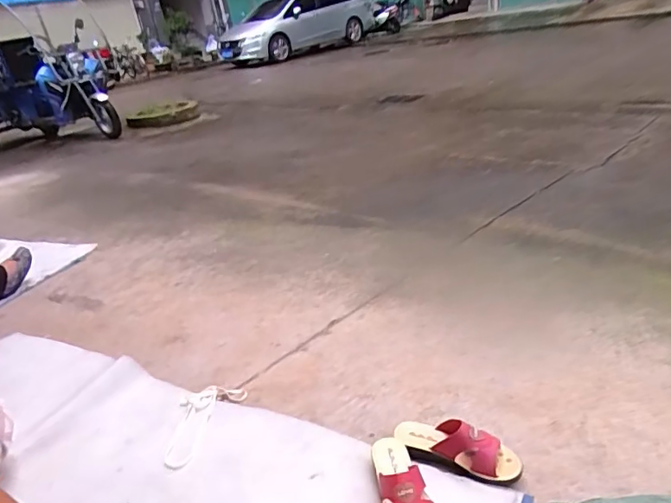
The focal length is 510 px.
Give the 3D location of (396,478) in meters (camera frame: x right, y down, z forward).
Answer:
(0.099, 0.367, 0.825)

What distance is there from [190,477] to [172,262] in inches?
46.02

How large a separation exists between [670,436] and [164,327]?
129.8 centimetres

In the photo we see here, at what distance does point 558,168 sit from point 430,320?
1.59 m

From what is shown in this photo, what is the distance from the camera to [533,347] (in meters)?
1.20

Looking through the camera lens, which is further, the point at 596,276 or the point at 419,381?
the point at 596,276

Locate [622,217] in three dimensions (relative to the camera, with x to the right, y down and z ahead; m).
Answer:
(1.032, -0.123, 1.834)

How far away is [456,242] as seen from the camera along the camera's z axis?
1.90m

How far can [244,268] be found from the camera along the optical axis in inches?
76.74

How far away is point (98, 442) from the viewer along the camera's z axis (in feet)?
3.56

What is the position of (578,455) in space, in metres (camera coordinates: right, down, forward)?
(0.444, 0.373, 0.929)

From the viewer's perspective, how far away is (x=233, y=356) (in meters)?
1.37

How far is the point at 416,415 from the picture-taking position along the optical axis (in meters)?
1.09

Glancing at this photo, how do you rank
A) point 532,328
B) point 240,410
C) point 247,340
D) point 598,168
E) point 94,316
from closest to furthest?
point 240,410, point 532,328, point 247,340, point 94,316, point 598,168

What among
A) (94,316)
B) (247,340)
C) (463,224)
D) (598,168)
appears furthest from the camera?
(598,168)

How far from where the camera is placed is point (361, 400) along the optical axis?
112.4 centimetres

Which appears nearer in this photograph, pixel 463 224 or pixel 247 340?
pixel 247 340

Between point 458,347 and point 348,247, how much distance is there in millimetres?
765

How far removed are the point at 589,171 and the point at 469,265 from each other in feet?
4.15

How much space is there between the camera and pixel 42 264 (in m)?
2.01

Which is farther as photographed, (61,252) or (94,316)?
(61,252)

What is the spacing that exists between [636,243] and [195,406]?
1.49 m

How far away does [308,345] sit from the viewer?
53.79 inches
